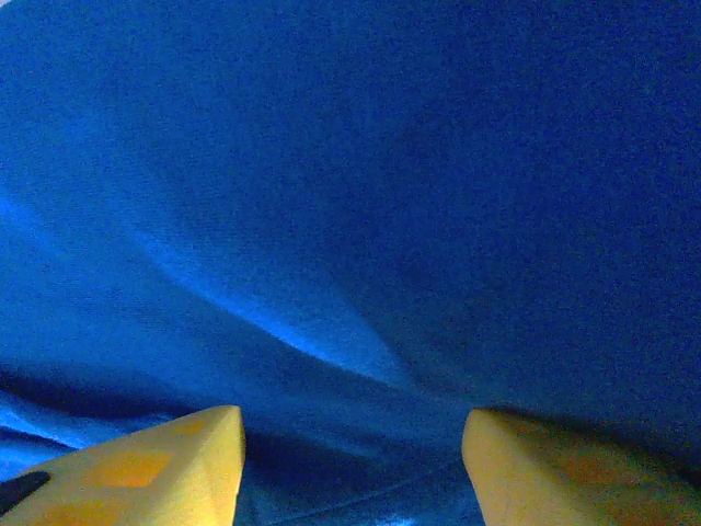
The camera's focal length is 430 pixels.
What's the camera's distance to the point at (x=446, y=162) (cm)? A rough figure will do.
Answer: 6 centimeters
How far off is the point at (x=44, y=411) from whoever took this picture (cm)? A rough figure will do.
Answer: 11 centimeters
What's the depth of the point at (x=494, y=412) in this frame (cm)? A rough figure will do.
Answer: 8 centimeters
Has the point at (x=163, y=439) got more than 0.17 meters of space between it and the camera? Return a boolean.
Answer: false
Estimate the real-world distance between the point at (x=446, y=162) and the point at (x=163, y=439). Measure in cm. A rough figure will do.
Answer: 7 centimeters
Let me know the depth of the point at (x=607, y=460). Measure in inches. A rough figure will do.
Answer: 3 inches
